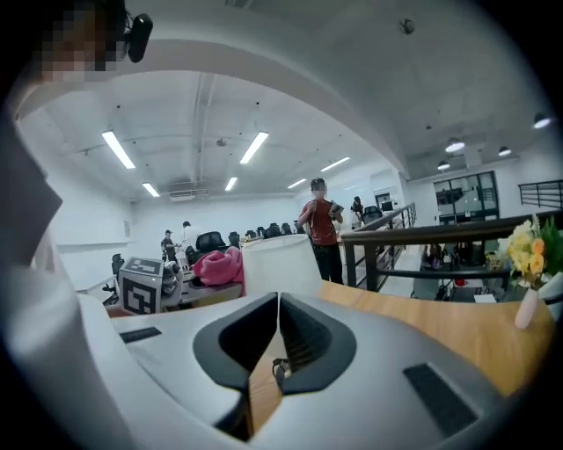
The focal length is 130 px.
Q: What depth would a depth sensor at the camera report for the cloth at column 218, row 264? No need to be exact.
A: Around 0.2 meters.
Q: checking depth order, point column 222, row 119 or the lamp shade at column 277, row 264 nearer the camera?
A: Looks like the lamp shade at column 277, row 264.
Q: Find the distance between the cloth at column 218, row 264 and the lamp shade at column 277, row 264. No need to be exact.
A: Looks like 0.1 meters.
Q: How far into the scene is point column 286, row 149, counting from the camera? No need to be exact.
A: Roughly 4.0 meters.
